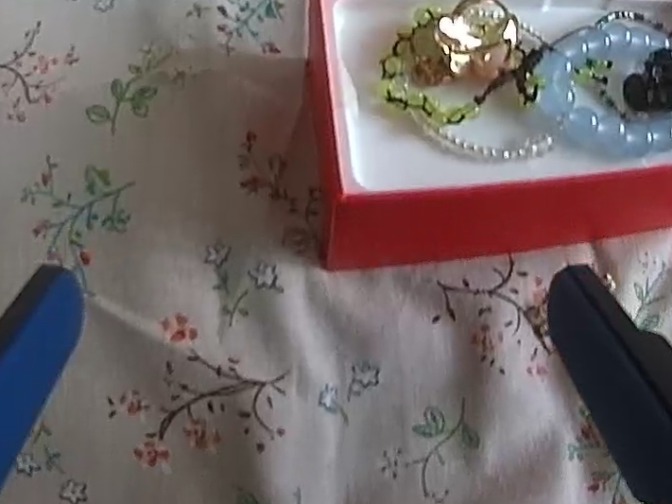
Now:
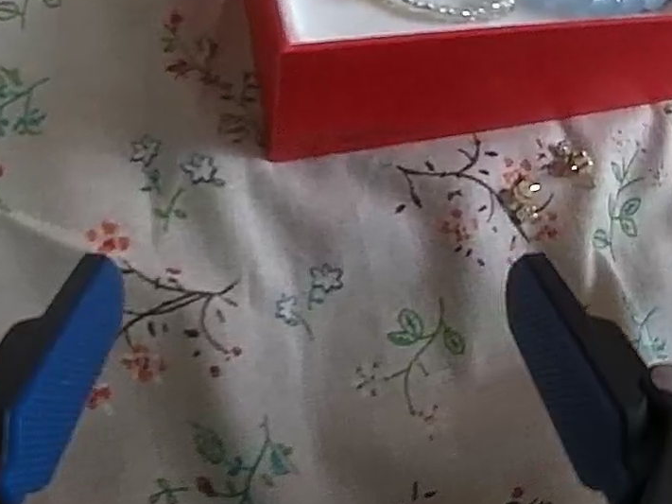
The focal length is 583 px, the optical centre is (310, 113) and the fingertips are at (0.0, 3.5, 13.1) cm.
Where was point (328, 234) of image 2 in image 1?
[370, 339]
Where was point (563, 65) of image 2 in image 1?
[595, 200]
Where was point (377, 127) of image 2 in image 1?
[421, 250]
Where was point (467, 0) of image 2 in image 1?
[510, 139]
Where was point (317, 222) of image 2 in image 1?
[362, 328]
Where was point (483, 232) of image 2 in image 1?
[507, 344]
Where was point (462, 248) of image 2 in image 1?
[487, 357]
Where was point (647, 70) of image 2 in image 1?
out of view
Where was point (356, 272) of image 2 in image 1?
[391, 372]
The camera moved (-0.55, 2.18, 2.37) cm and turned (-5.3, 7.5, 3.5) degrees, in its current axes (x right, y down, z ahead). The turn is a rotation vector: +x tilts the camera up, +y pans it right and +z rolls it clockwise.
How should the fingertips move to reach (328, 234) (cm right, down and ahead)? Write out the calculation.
In image 1: (370, 339)
Lens distortion: too large to triangulate
Depth ≈ 16.5 cm
Right of the camera = (x - centre x) · depth / focal length = (328 - 310) · 16.5 / 583 = 0.5 cm
Down from the camera = (y - centre y) · depth / focal length = (234 - 113) · 16.5 / 583 = 3.4 cm
From the fingertips = (right, down, depth) - fingertips = (0.5, 3.4, 16.5) - (0.0, 3.5, 13.1) = (0.5, -0.1, 3.4) cm
Between the fingers? no
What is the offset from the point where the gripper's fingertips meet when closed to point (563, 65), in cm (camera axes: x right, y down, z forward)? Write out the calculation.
In image 1: (595, 200)
Lens distortion: too large to triangulate
Depth ≈ 15.4 cm
Right of the camera ≈ 7.2 cm
Down from the camera ≈ -1.3 cm
From the fingertips = (right, down, depth) - fingertips = (7.2, -1.3, 15.4) - (0.0, 3.5, 13.1) = (7.2, -4.8, 2.3) cm
Between the fingers? no
